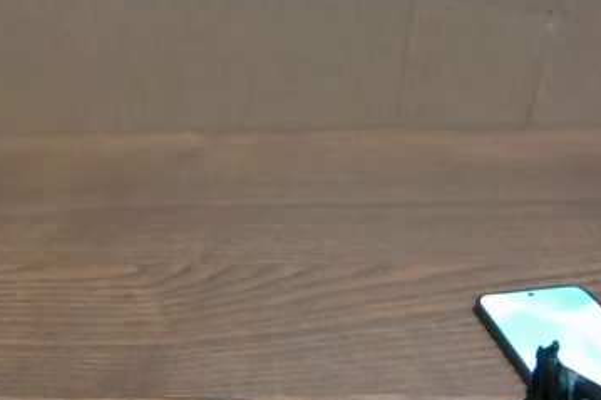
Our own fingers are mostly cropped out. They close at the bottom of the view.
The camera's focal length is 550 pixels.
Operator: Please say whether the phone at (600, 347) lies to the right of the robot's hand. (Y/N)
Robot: Y
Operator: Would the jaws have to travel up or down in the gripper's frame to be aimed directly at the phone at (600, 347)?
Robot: down
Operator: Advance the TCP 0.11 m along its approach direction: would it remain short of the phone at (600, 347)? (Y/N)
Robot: Y
